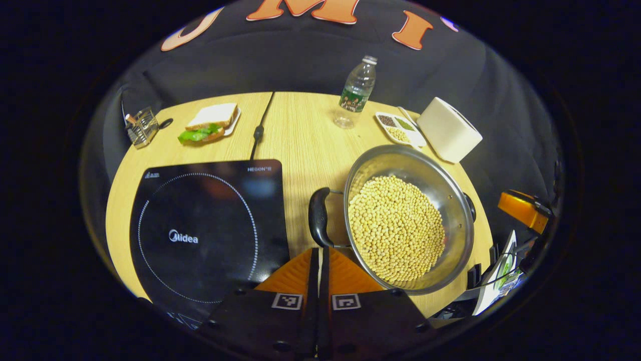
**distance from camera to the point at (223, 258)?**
around 12.0 centimeters

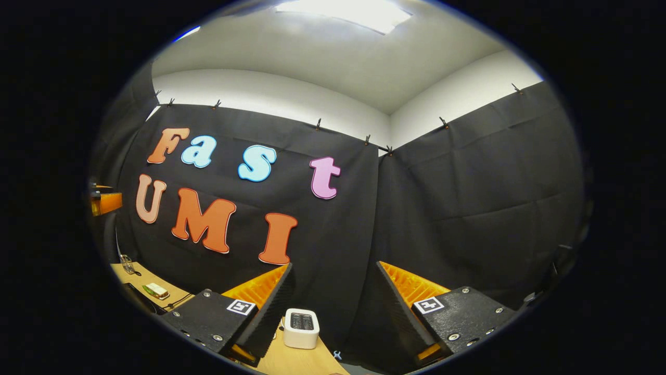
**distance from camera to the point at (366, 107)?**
around 197.7 centimeters

